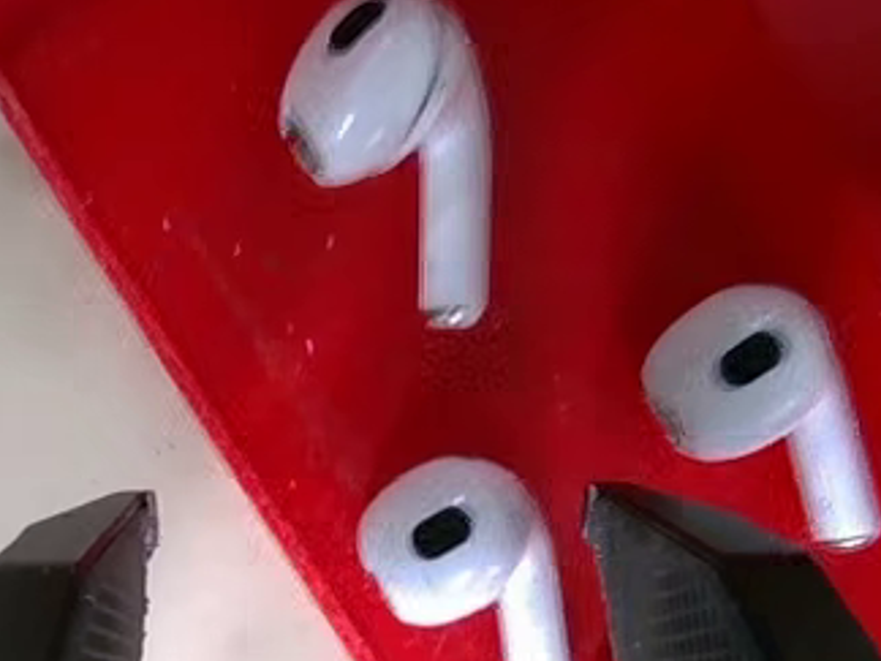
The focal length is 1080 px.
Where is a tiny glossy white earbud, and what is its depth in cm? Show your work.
Position in the image: (743, 374)
Edge pixels: (686, 453), (849, 399)
Size in the image = √((849 − 686)² + (453 − 399)²) = 172 px
True size ≈ 1.8 cm
Depth = focal length × true size / size in the image = 1080 × 1.8 / 172 = 11.3 cm
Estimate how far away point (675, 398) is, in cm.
11.1
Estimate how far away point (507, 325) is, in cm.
12.1
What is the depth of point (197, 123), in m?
0.12
